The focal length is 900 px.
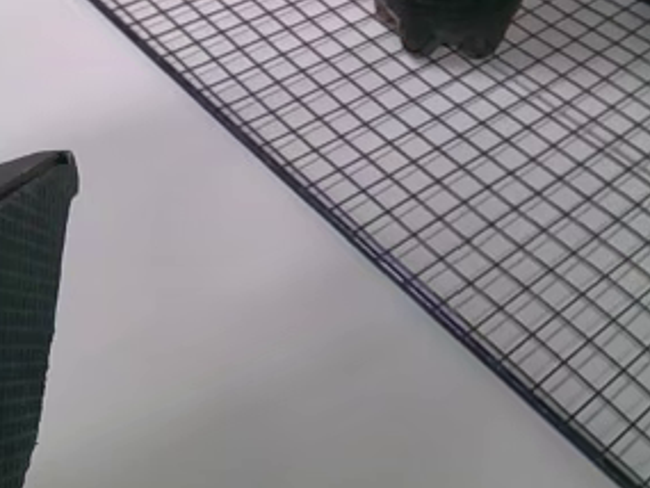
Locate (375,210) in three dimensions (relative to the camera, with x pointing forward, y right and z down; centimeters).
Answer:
(30.2, 1.7, -1.2)

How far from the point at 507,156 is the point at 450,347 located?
9.1cm

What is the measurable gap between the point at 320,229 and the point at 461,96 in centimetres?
9.3

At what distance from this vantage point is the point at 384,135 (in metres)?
0.33

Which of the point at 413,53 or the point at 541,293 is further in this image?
the point at 413,53

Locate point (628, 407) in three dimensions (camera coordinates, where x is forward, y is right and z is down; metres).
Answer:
(0.262, 0.085, 0.045)

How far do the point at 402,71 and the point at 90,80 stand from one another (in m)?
0.12

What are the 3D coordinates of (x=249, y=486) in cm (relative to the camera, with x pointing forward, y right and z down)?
(23.5, -1.9, 6.0)

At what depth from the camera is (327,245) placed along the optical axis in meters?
0.29

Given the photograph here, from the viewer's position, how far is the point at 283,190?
0.30m

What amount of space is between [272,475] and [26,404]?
0.16 metres

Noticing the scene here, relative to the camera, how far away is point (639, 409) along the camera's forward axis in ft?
0.86

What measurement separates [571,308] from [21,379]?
0.22 meters

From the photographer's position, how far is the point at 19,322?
84mm

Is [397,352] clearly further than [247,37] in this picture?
No

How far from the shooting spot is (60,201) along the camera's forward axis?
97 mm

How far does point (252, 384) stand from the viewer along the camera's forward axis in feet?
0.83

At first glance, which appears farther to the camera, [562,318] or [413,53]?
[413,53]

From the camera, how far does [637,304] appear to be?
0.939ft

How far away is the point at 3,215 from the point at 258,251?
0.20 m

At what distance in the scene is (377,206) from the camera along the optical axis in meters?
0.30
